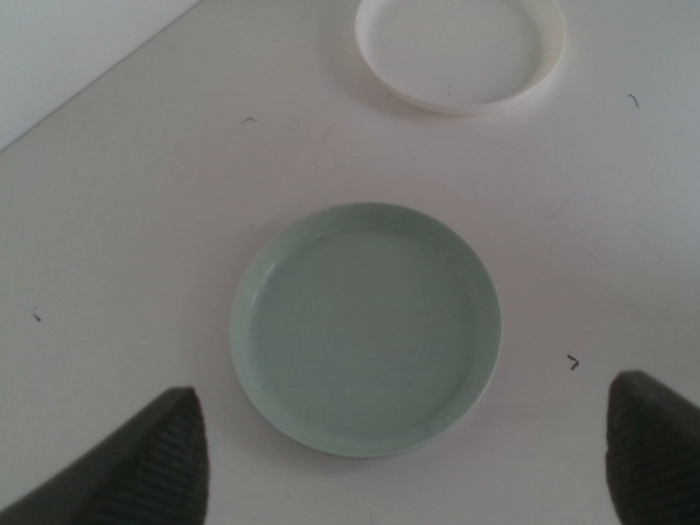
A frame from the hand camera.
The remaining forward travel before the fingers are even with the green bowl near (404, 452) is 10.2 inches.
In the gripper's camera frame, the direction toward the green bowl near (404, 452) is down.
